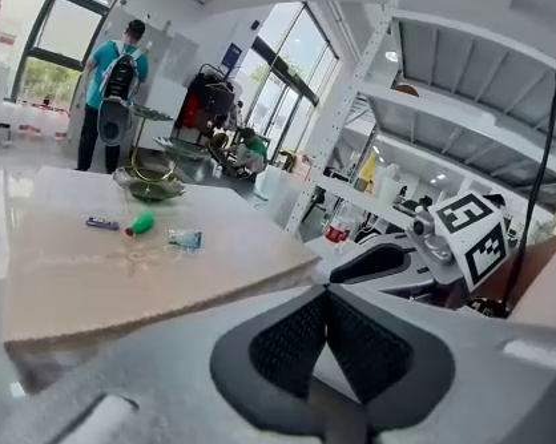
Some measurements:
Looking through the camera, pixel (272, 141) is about 18 ft away.
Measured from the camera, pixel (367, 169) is 3 ft away.
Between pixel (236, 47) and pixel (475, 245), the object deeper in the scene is pixel (236, 47).
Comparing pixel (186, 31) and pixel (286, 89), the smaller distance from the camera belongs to pixel (186, 31).
